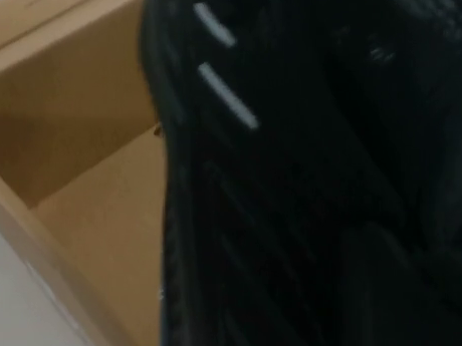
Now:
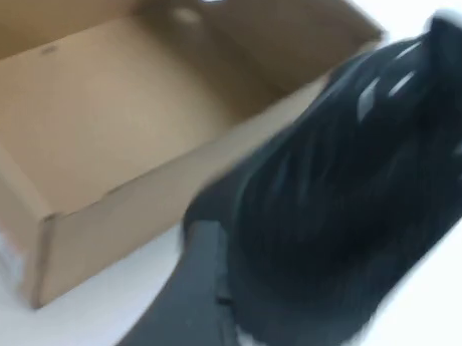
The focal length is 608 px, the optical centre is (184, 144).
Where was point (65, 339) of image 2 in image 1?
out of view
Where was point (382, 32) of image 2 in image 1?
out of view
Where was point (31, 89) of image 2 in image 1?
[142, 181]
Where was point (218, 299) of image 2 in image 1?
on the gripper
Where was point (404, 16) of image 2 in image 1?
out of view
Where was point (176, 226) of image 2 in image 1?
hidden
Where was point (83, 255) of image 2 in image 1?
out of view
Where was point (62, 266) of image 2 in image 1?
out of view
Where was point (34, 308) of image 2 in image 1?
out of view
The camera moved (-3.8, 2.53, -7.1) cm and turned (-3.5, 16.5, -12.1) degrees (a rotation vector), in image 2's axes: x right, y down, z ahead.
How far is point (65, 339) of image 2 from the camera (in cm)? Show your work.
Same point in image 1: out of view, so can't triangulate
Estimated depth: about 39.9 cm
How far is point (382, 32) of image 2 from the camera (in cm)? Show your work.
Same point in image 1: out of view, so can't triangulate
Estimated depth: about 47.6 cm
